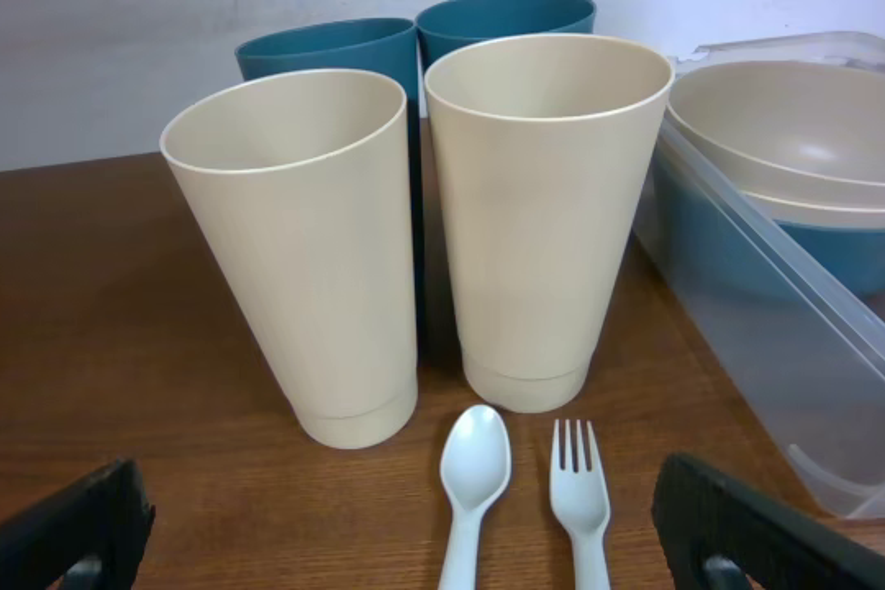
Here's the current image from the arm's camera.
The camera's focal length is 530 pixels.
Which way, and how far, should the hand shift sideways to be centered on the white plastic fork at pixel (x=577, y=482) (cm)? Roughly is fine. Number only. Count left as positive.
-8

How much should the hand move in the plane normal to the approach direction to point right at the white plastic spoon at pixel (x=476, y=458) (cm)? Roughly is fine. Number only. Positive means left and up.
(-3, -11)

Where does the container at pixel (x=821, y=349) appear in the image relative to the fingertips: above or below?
above

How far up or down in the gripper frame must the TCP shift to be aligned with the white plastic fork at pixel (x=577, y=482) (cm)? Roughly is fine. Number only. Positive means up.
-11

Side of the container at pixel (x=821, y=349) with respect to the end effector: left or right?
right

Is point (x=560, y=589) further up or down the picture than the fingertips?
down

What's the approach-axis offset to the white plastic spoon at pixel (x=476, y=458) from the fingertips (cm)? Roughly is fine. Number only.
13

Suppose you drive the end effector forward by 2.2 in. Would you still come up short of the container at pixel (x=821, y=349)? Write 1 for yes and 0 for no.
1

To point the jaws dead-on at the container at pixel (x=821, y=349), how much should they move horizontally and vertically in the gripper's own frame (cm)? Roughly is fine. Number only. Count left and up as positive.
(-16, -4)

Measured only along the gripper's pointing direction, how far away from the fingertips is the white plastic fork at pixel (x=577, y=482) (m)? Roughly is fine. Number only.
0.11

